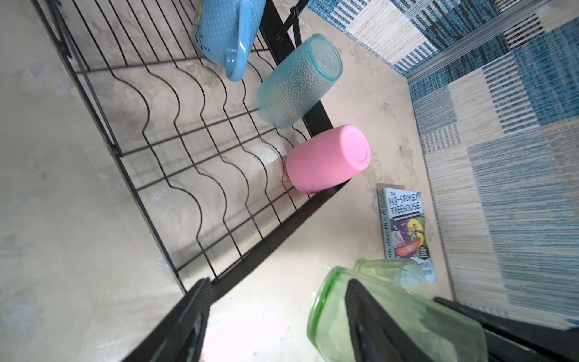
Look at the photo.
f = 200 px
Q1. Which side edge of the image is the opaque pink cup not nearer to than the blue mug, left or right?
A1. left

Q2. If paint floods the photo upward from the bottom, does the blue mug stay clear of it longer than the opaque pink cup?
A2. yes

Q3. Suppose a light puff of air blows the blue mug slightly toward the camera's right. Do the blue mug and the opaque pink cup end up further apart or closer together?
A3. closer together

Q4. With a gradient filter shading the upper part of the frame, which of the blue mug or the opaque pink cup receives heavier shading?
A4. the blue mug

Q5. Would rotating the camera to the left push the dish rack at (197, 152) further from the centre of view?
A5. no

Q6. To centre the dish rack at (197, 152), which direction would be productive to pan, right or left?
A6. left

